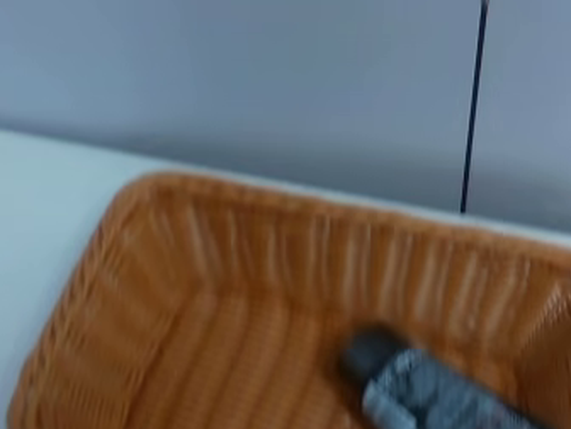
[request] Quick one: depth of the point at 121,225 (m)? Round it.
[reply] Approximately 0.61 m
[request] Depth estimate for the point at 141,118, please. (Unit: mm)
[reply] Approximately 725 mm
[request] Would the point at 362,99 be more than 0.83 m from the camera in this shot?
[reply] No
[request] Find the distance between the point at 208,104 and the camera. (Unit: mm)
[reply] Approximately 693 mm
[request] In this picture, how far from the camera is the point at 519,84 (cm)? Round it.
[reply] Approximately 60 cm
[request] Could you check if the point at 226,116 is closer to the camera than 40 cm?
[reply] No
